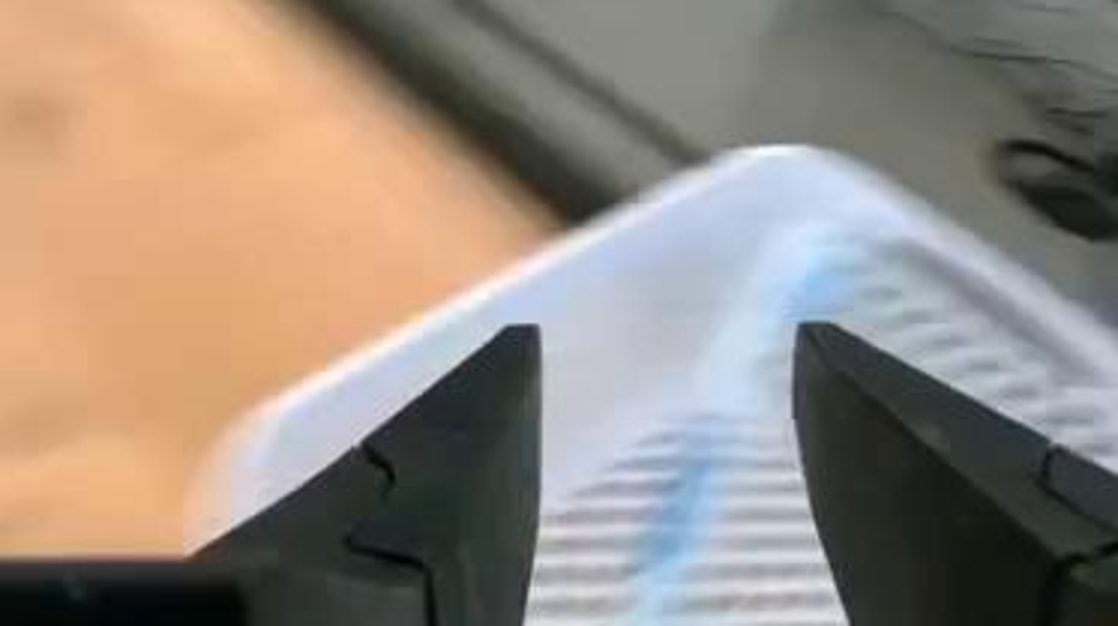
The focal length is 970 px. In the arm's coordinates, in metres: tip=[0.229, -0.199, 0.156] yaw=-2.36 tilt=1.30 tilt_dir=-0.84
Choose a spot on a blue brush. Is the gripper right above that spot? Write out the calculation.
Blue brush: at (675, 522)
Spot straight below the gripper: below the picture
Gap right in the picture ≈ 0.046 m
Gap up in the picture ≈ 0.089 m
Picture right, in the arm's axes = (cos(yaw), sin(yaw)) = (cos(-2.36), sin(-2.36)) = (-0.710, -0.704)
Picture up, in the arm's axes = (-sin(yaw), cos(yaw)) = (0.704, -0.710)
Move = gap right × picture right + gap up × picture up = 0.046 × (-0.710, -0.704) + 0.089 × (0.704, -0.710) = (0.030, -0.096) m
New position = tip + move = (0.229, -0.199) + (0.030, -0.096) = (0.259, -0.295) m
Length of the move = √(0.030² + (-0.096)²) = 0.101 m
Lined up (within 0.02 m)? 0.101 ≥ 0.02, so no
